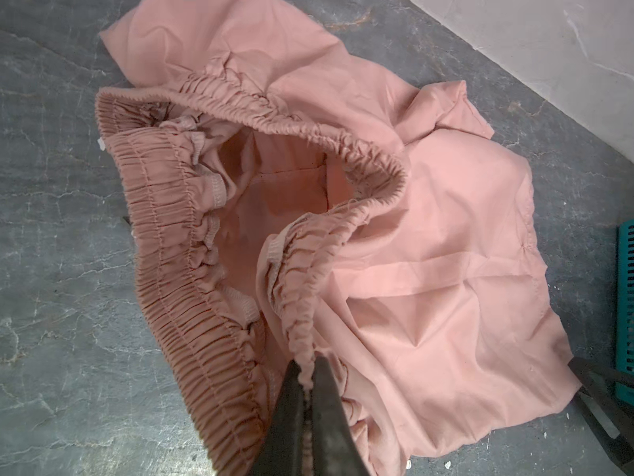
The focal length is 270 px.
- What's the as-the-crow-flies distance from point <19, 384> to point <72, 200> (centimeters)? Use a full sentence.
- Measured point to point, point <19, 384> and point <72, 200> are 12 cm apart.
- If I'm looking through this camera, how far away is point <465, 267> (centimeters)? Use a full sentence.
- The camera sees point <465, 267> at a depth of 29 cm.
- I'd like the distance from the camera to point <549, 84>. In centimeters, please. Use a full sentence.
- The z-distance from the camera to point <549, 84> is 44 cm.
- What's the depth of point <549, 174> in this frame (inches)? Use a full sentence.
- Looking through the camera, point <549, 174> is about 17 in away.
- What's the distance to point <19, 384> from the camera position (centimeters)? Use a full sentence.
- Point <19, 384> appears at a camera distance of 17 cm.
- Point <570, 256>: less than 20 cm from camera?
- No.
